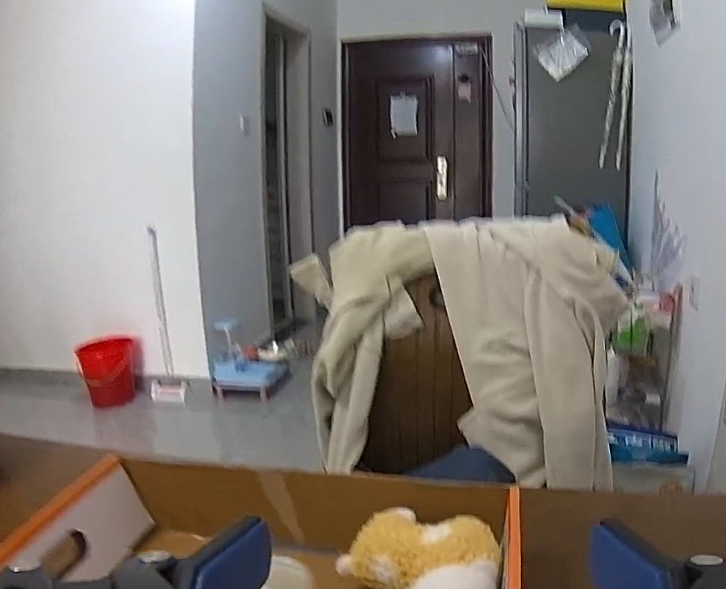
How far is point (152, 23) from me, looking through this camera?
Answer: 2.60 m
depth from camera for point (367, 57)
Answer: 4.56 m
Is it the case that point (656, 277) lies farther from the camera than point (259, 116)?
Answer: no
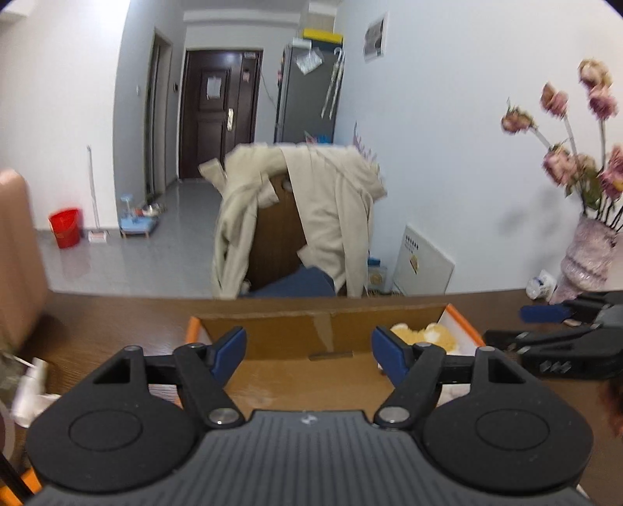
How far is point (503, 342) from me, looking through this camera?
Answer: 0.19 m
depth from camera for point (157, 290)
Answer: 1.69 m
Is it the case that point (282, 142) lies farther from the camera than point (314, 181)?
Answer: yes
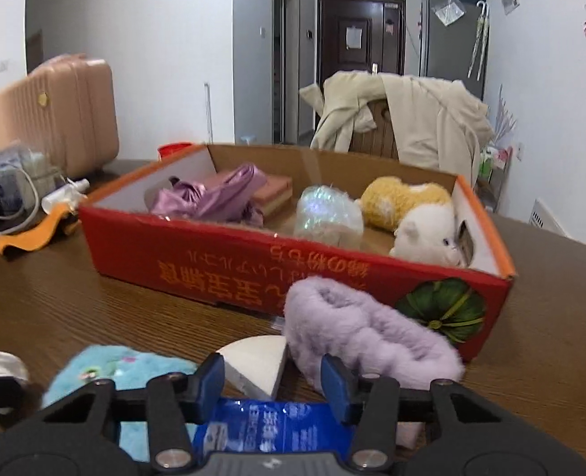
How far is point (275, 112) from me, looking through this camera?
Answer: 3.56 m
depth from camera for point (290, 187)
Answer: 0.40 m
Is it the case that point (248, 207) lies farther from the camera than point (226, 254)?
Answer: yes
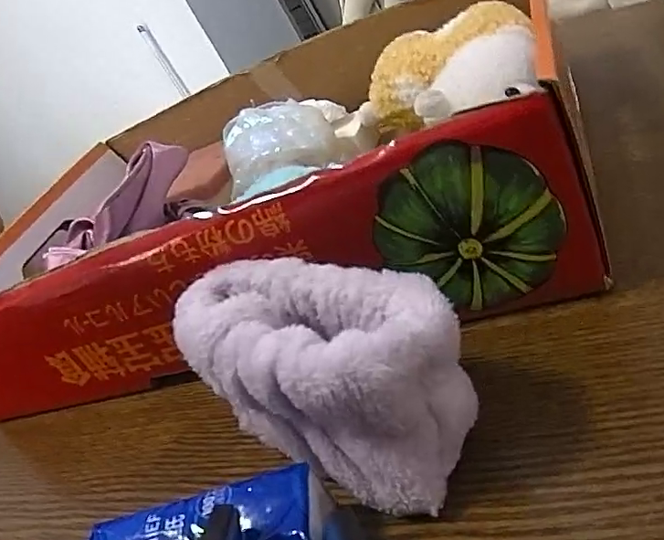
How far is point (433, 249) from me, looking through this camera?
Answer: 0.21 m
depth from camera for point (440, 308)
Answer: 0.16 m
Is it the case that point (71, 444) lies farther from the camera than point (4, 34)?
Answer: no
